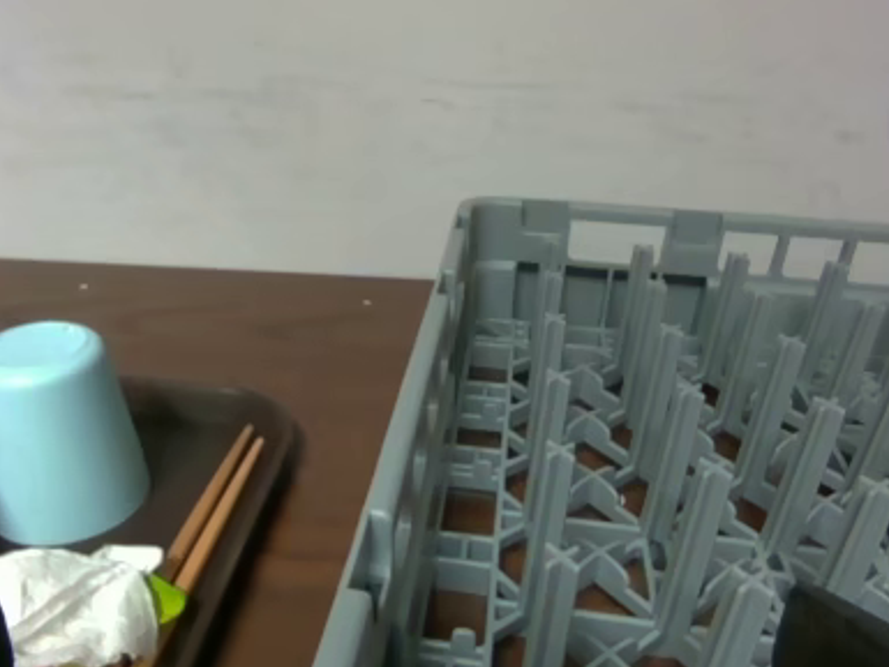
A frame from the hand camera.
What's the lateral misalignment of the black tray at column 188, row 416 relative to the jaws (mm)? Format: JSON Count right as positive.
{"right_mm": -121}
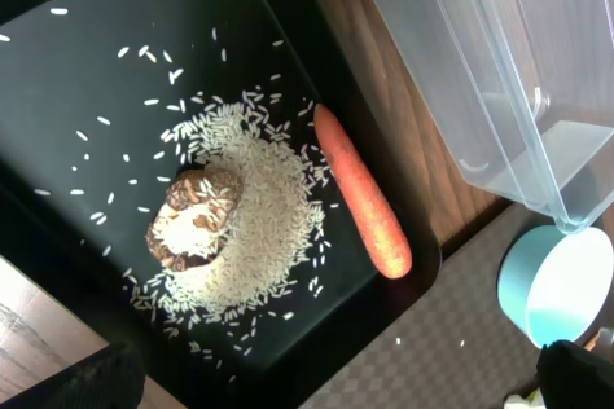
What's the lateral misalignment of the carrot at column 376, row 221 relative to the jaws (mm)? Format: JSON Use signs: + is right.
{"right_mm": 22}
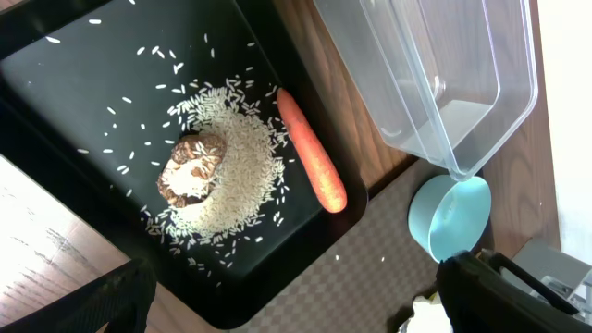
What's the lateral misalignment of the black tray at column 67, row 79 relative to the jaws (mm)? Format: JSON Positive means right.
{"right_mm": -153}
